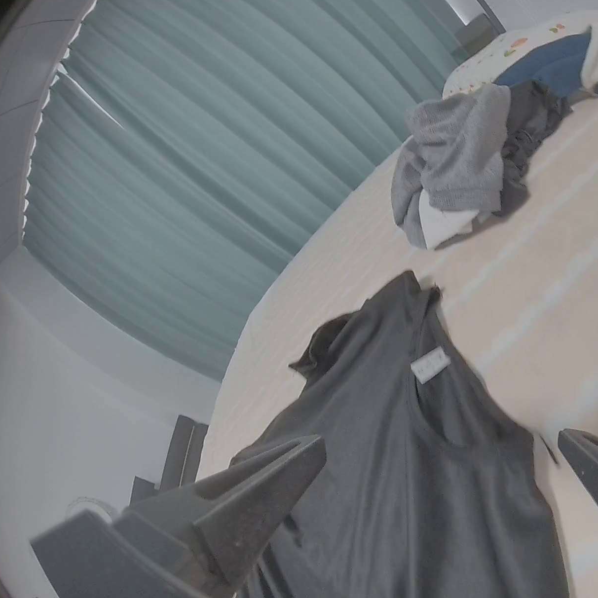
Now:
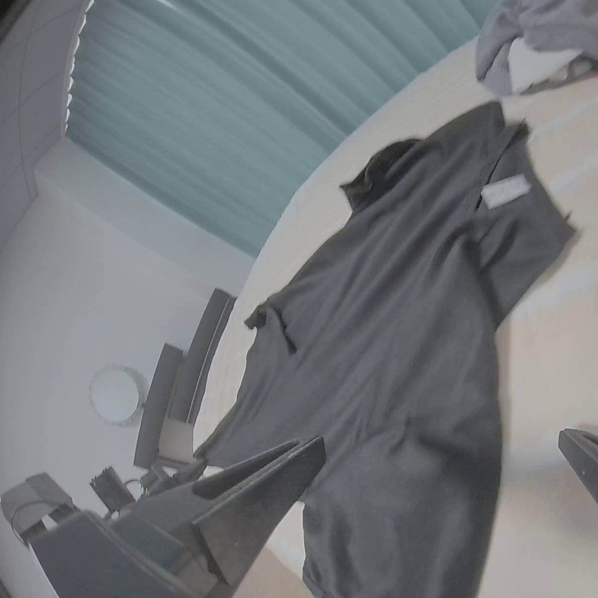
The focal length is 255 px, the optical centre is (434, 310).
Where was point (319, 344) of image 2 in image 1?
[303, 512]
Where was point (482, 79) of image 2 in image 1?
[400, 225]
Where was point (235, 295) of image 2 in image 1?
[201, 423]
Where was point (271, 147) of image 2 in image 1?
[220, 271]
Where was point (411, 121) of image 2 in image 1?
[346, 261]
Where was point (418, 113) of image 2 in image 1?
[351, 251]
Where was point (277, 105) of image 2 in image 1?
[222, 230]
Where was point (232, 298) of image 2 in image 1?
[198, 426]
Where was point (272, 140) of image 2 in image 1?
[221, 264]
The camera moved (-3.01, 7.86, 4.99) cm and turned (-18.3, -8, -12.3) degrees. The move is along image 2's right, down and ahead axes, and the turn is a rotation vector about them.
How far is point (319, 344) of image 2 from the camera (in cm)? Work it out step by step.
Match in image 1: (303, 512)
Lens distortion: too large to triangulate
Estimated depth: about 25.6 cm
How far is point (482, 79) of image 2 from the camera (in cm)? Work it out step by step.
Match in image 1: (400, 225)
Lens distortion: too large to triangulate
Estimated depth: about 30.4 cm
